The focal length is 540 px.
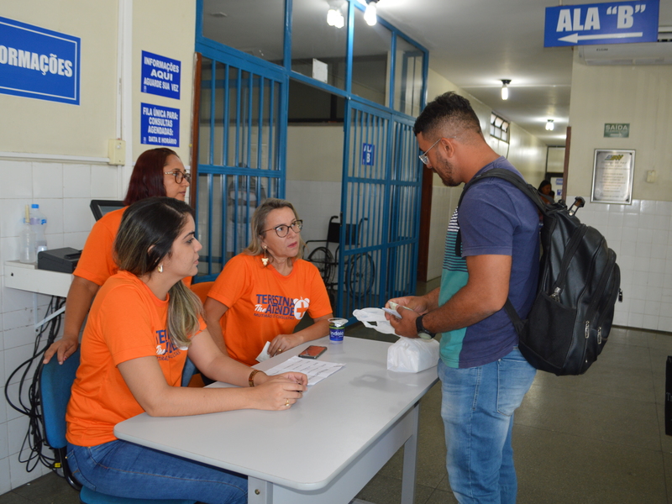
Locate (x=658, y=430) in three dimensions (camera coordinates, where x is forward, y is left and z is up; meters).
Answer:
(3.42, -2.03, -1.12)

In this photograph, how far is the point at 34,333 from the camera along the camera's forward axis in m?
2.57

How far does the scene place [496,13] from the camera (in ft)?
17.4

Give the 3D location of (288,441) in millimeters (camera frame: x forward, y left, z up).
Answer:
(1372, 120, -477)

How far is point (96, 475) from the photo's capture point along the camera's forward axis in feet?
5.06

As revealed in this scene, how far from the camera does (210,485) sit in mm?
1563

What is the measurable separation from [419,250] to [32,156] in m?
6.58

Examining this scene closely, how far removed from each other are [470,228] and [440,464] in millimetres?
1831

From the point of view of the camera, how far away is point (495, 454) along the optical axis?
164 cm

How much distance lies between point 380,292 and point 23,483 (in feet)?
13.8

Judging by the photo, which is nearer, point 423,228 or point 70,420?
point 70,420

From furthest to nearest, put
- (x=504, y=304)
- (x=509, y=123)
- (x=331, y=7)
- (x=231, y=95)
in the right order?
(x=509, y=123), (x=331, y=7), (x=231, y=95), (x=504, y=304)

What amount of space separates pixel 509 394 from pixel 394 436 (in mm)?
530

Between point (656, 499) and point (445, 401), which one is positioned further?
point (656, 499)

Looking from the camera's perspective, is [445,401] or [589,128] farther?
[589,128]

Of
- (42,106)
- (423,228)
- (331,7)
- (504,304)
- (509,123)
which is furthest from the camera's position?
(509,123)

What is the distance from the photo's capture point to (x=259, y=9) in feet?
12.8

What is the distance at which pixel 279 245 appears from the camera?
2.42 meters

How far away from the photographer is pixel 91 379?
162cm

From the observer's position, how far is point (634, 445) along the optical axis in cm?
320

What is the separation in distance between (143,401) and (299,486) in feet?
1.79

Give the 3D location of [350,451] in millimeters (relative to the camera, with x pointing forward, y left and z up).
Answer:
(1330, -36, -487)

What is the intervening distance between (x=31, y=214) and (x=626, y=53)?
5.48 metres
